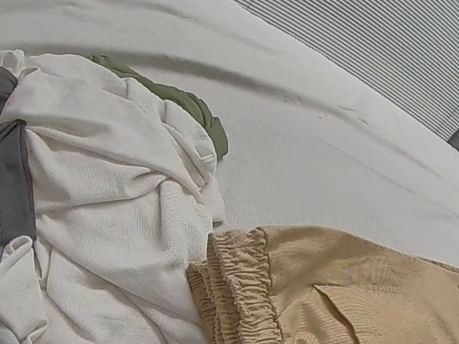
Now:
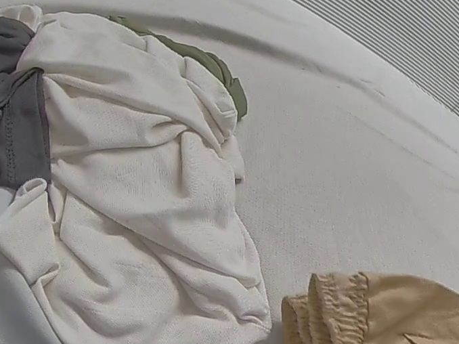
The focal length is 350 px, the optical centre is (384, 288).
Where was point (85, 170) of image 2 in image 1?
[68, 226]
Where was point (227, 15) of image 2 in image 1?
[210, 49]
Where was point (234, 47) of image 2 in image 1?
[216, 81]
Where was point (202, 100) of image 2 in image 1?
[182, 145]
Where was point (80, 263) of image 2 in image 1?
[67, 318]
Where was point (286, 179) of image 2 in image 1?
[266, 218]
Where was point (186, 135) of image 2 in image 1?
[165, 185]
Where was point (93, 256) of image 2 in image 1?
[79, 312]
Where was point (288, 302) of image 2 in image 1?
moved
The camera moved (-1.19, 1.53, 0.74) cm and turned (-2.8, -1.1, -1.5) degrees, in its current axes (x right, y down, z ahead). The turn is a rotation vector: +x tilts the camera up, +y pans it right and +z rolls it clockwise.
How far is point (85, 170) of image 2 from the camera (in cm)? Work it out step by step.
Same point in image 1: (68, 226)
Lens distortion: too large to triangulate
Depth by eye ~ 13.6 cm
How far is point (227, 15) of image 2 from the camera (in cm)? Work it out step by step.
Same point in image 1: (210, 49)
Lens distortion: too large to triangulate
Depth by eye ~ 40.8 cm
